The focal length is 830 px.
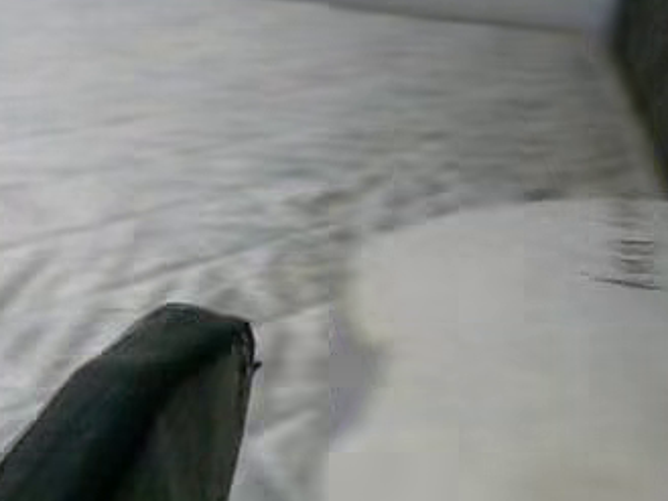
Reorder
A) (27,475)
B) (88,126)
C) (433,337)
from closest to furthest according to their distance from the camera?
1. (27,475)
2. (433,337)
3. (88,126)

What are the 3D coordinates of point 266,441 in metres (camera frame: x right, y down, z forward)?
(-0.042, 0.125, 0.546)

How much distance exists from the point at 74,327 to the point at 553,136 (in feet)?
1.861

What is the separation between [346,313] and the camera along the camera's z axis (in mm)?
534

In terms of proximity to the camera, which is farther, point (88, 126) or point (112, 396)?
point (88, 126)

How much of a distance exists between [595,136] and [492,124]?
0.403 ft

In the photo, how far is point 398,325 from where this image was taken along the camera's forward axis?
1.521ft

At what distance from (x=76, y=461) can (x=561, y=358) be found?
0.331 metres

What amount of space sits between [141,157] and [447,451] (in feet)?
1.923

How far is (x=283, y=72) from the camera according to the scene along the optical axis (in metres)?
1.048

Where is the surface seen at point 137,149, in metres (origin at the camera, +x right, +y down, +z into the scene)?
(-0.192, -0.100, 0.868)

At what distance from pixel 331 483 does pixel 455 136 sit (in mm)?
605

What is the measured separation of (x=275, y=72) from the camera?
1047mm

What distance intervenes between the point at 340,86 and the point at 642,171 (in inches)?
14.86

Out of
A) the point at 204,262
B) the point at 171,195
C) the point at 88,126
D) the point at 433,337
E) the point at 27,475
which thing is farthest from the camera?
the point at 88,126

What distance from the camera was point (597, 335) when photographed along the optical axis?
37.9cm

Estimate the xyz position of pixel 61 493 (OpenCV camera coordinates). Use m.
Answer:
(-0.020, 0.018, 0.064)

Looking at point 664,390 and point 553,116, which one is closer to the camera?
point 664,390

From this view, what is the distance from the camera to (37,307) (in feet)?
2.130

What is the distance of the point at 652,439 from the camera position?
31.8cm

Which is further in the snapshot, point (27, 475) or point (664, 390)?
point (664, 390)

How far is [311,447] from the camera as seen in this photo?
21.39 inches

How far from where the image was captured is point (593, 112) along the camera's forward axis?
39.37 inches
